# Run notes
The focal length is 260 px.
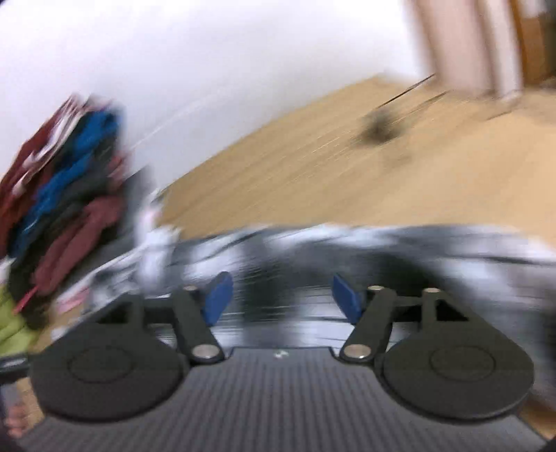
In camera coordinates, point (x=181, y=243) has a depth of 14.7 inches.
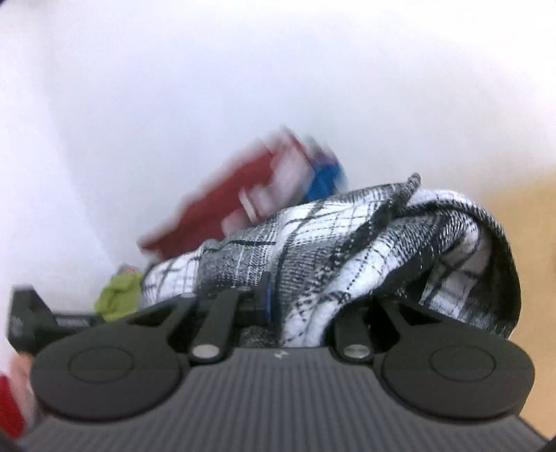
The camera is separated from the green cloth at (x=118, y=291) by 31.8 inches.
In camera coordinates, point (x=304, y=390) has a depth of 1.8 inches.
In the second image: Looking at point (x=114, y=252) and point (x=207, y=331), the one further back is point (x=114, y=252).
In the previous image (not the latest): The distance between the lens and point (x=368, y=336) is 2.5 inches.
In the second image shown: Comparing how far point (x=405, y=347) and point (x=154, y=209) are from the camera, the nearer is point (x=405, y=347).
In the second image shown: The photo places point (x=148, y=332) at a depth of 2.5 inches.
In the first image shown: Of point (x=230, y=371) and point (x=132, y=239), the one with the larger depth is point (x=132, y=239).
